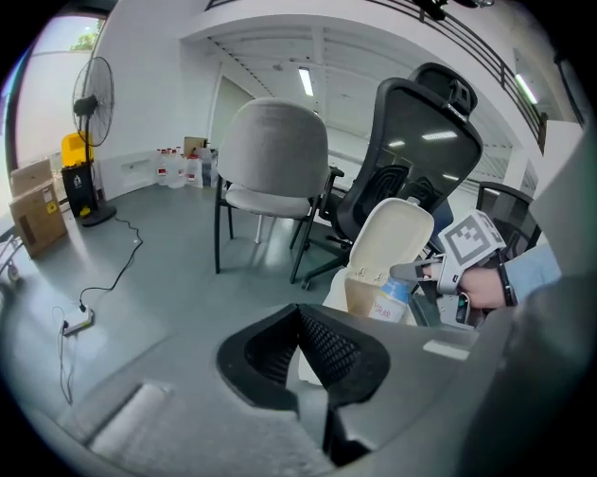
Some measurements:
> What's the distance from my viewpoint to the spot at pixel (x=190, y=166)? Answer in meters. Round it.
about 1.66 m
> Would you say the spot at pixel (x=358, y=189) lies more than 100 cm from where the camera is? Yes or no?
no
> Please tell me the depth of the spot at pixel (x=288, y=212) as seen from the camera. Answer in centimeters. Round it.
about 62 cm
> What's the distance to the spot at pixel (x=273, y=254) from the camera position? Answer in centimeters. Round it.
about 102 cm
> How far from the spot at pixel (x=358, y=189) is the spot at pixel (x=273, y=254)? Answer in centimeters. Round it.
about 71 cm
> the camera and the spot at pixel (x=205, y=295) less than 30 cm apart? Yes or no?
no
